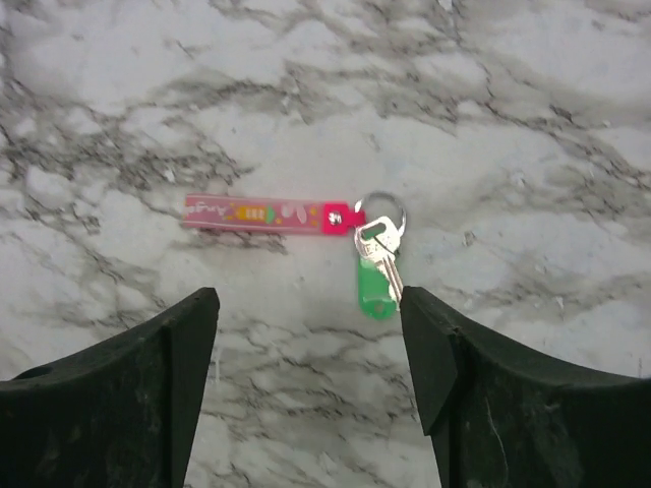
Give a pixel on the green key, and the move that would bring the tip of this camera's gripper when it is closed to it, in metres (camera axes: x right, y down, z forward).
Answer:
[378,283], offset (0.036, 0.003, 0.076)

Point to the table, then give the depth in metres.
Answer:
(509, 102), 0.235 metres

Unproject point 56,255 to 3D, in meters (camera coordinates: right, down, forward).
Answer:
(-0.171, 0.006, 0.250)

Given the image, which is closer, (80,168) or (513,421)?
(513,421)

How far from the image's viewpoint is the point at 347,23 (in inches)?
10.02

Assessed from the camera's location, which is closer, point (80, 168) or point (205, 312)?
point (205, 312)

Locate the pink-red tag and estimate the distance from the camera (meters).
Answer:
(264, 215), 0.236 meters

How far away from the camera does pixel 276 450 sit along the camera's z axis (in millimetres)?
217

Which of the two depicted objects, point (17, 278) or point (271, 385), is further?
point (17, 278)

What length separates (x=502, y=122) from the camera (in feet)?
0.766

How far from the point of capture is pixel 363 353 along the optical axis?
22.1 centimetres

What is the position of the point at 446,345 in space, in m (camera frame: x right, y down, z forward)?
(0.029, 0.024, 0.099)

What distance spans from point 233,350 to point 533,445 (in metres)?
0.190

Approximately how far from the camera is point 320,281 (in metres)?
0.230

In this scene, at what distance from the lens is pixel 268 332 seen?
228 mm

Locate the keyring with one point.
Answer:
(402,210)

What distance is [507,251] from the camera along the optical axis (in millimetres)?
221

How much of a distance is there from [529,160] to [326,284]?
0.449 ft

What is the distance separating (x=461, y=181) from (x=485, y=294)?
0.065m

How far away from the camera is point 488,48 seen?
24.2 cm

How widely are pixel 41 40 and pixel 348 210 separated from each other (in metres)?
0.251
